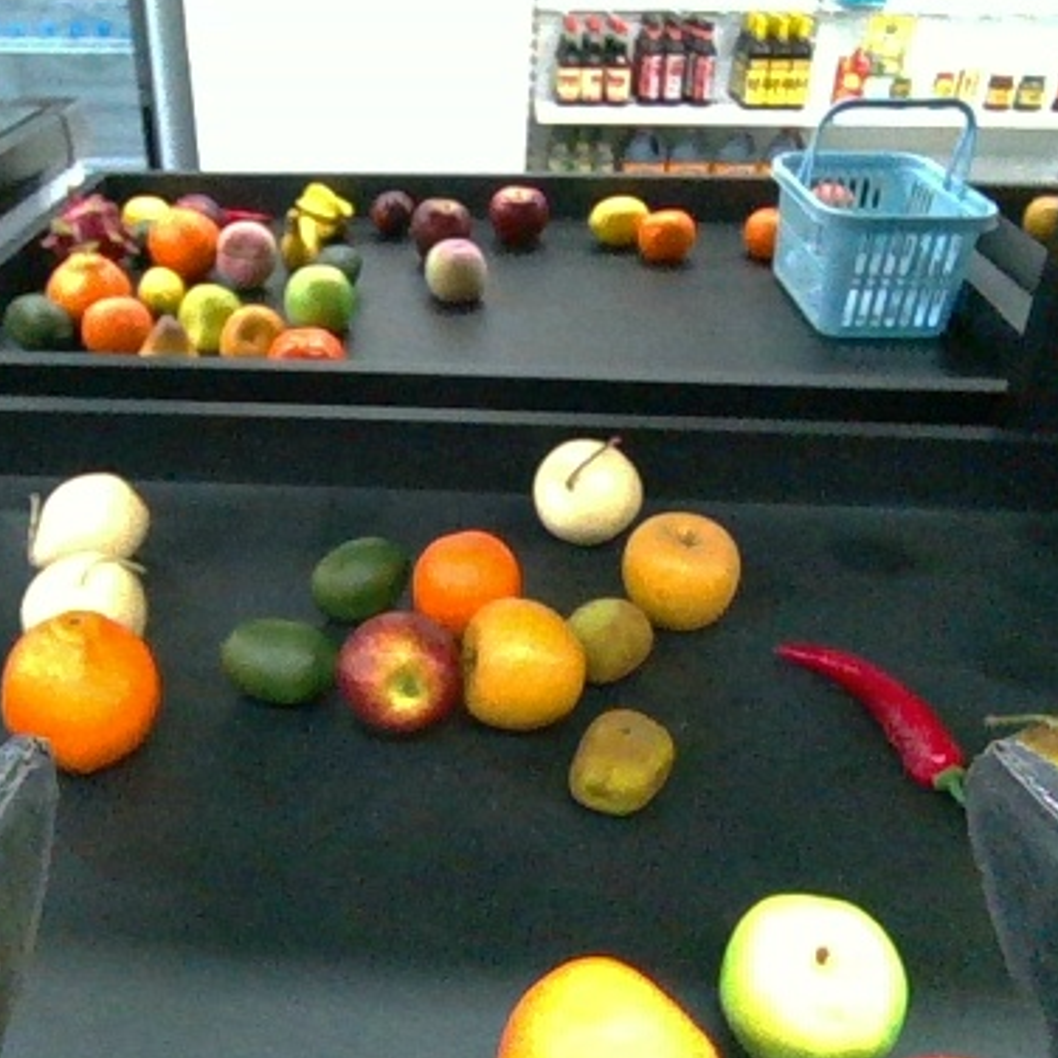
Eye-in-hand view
Seen from the camera, does the green-white apple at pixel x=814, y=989 have to move closer or farther to get over to the lemon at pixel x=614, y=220?
Farther
Is the orange-yellow blushed fruit at pixel x=682, y=561 narrow enough to fit between fingers that open to 20 cm?
Yes
Which way, right or left, should the green-white apple be shifted to be centred horizontally in the image?
Left
If the red chilli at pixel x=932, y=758 stays put, which way does the orange-yellow blushed fruit at pixel x=682, y=561 go to reach it, right or left?
Right
With the camera as the reference point, is the red chilli closer or farther than the lemon?
Closer
